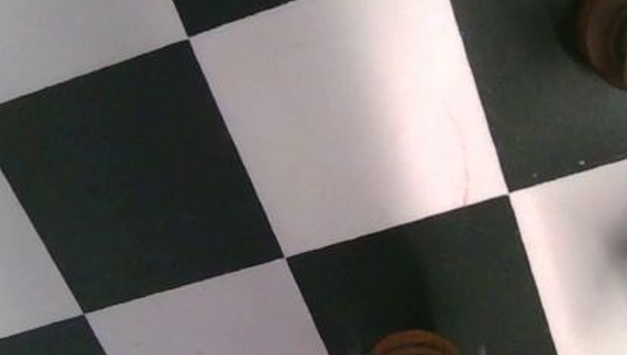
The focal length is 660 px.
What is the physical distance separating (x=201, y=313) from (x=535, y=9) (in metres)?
0.07

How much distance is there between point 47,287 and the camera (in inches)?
4.61

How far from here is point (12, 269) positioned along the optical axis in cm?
11.7

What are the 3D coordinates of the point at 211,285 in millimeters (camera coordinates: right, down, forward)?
(-16, 18, 112)

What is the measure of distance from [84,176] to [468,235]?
0.199ft

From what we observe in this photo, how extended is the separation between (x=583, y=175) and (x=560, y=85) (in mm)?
15

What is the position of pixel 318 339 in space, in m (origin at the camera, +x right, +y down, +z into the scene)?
(0.001, 0.027, 0.113)

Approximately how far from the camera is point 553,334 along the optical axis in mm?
106

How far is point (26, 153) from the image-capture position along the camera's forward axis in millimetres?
108

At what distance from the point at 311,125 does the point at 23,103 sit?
0.04m

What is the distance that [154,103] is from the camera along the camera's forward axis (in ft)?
0.33

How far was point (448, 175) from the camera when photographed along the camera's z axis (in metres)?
0.10

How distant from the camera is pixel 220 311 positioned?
0.11 meters

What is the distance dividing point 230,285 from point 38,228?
0.105ft

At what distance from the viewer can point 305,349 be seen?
11.4cm

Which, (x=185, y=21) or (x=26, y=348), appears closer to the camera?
(x=185, y=21)

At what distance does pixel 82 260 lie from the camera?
4.48 inches

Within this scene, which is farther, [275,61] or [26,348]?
[26,348]

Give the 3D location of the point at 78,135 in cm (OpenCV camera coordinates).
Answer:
(-3.5, -0.6, 10.5)
